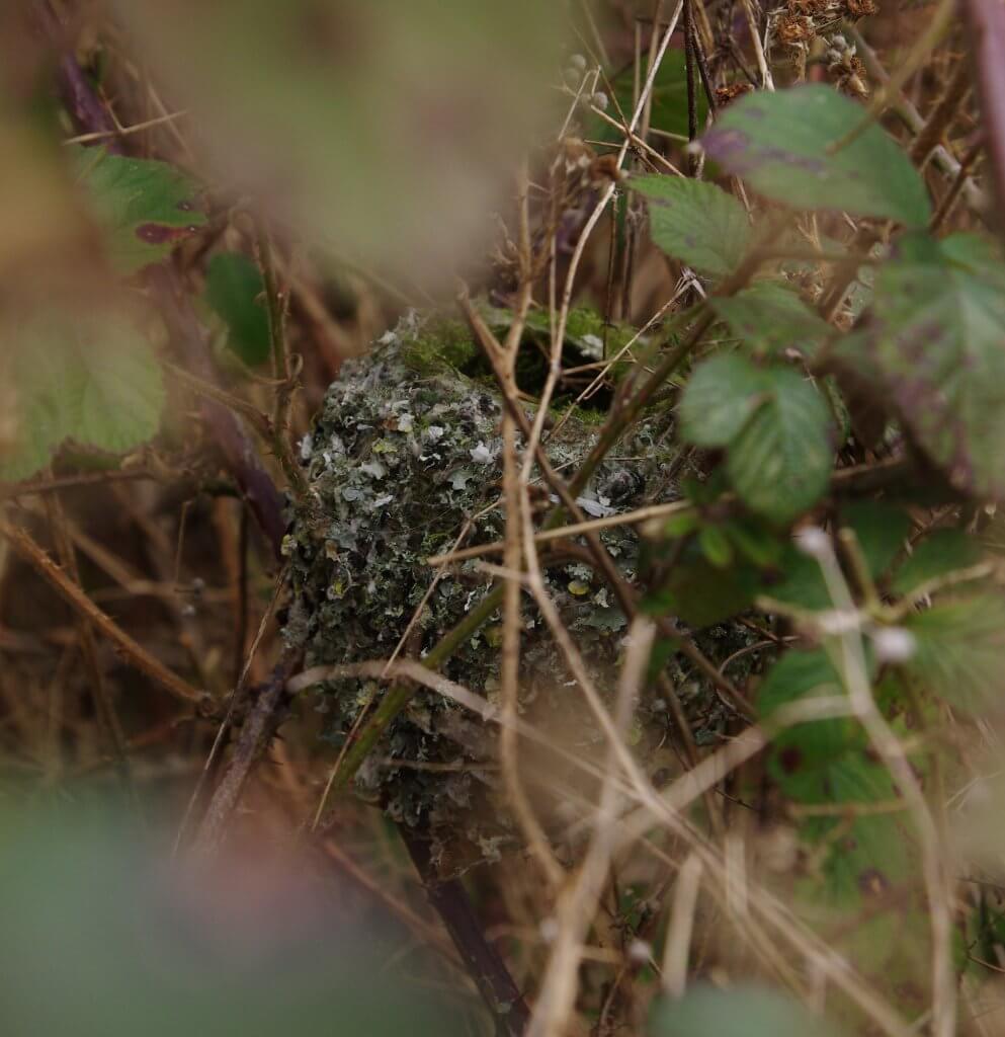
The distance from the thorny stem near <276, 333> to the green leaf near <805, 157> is 177 millimetres.
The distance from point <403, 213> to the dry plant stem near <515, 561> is 126 millimetres.
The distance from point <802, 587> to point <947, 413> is 47 millimetres.
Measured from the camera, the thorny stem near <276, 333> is 417 millimetres away.
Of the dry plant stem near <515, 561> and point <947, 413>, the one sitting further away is the dry plant stem near <515, 561>.
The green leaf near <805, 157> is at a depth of 291 millimetres.
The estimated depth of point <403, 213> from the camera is 207 millimetres.
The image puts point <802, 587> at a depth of 298 millimetres.
